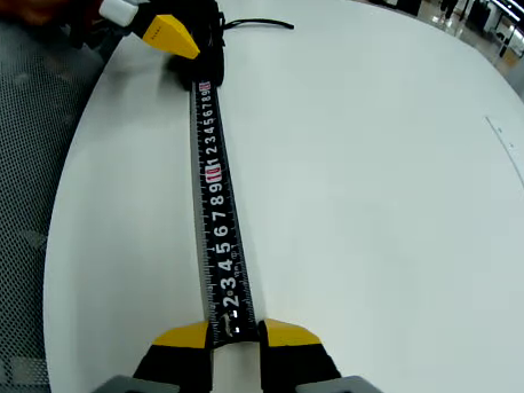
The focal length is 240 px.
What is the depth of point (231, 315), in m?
0.12
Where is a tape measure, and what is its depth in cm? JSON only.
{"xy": [225, 284], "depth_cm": 12.3}
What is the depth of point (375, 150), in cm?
18.1
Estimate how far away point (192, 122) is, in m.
0.18
